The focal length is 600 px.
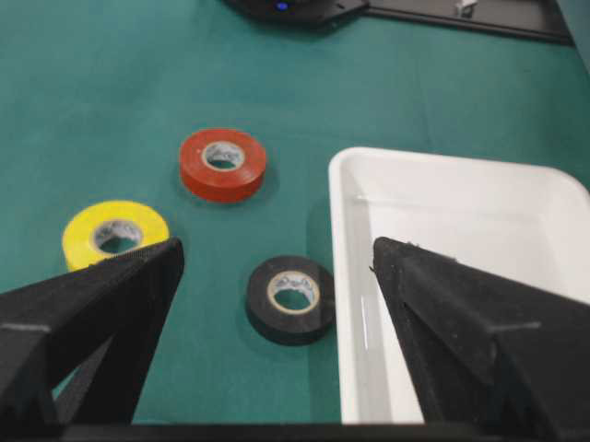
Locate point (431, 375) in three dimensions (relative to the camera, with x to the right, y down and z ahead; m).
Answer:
(0.029, 0.030, 0.121)

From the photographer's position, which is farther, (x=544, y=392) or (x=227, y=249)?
(x=227, y=249)

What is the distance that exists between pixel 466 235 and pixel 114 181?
295 millimetres

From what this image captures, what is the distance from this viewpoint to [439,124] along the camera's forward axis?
600mm

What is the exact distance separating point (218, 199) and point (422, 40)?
0.369 m

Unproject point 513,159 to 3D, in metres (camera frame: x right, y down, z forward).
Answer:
(0.216, -0.067, 0.579)

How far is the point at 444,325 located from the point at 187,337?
31.6 centimetres

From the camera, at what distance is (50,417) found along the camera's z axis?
0.089 meters

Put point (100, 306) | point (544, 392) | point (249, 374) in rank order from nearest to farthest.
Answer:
1. point (544, 392)
2. point (100, 306)
3. point (249, 374)

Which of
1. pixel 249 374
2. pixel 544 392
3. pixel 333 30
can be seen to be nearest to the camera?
pixel 544 392

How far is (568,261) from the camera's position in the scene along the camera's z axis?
487mm

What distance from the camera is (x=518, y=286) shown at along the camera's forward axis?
0.351 feet

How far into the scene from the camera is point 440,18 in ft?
2.416

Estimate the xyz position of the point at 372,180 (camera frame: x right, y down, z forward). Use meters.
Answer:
(0.069, -0.041, 0.502)

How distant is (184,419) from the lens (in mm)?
365

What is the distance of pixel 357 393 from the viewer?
347 millimetres

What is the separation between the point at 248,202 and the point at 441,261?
1.229 ft

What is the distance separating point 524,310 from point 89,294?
7.3 cm

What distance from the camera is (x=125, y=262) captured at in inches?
4.92

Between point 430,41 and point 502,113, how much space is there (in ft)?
0.458

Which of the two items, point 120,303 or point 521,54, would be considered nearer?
point 120,303

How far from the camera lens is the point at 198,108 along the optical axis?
1.855 ft

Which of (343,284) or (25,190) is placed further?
(25,190)
